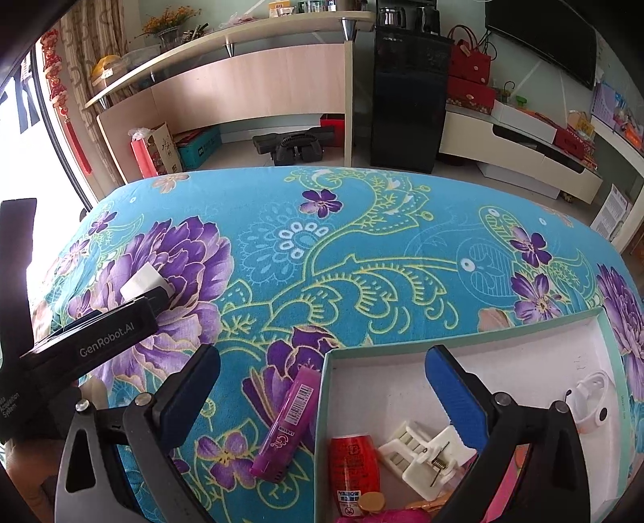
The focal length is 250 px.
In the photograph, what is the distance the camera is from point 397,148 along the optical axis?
1020 millimetres

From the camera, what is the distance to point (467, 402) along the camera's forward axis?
2.63 inches

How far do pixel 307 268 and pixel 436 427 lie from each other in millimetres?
156

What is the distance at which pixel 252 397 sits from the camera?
14.7 centimetres

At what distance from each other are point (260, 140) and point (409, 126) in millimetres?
716

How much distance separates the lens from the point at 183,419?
67mm

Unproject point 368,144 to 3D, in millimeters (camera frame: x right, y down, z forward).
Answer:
(262, -720, 1191)

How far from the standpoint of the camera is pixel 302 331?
0.175m

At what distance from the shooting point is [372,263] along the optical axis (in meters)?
0.203

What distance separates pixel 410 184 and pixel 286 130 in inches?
54.59

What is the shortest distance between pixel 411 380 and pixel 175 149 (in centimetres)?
151.5

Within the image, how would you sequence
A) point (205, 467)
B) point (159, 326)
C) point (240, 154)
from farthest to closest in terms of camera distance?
point (240, 154)
point (159, 326)
point (205, 467)

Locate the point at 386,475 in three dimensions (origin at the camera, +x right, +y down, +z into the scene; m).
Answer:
(0.039, 0.119, 0.109)

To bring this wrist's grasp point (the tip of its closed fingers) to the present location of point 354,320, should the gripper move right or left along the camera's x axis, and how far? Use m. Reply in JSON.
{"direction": "right", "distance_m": 0.023}

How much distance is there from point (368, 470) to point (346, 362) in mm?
69

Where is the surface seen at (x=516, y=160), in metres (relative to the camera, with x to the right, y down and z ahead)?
(1.033, -0.615, 0.885)

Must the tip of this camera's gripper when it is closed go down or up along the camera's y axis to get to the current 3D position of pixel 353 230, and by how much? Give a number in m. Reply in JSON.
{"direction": "up", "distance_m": 0.079}

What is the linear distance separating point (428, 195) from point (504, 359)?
192mm

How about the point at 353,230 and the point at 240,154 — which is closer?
the point at 353,230

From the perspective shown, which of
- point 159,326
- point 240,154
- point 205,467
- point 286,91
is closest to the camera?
point 205,467

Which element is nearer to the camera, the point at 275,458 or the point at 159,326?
the point at 275,458

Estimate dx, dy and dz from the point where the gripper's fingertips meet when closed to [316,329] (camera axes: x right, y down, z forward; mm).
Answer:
(-4, 2, 46)

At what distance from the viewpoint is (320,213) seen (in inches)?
9.48

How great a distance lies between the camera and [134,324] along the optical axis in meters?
0.114

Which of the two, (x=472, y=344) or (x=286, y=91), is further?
(x=286, y=91)

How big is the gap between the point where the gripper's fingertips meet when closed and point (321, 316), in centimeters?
5.2

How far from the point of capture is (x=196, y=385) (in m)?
0.082
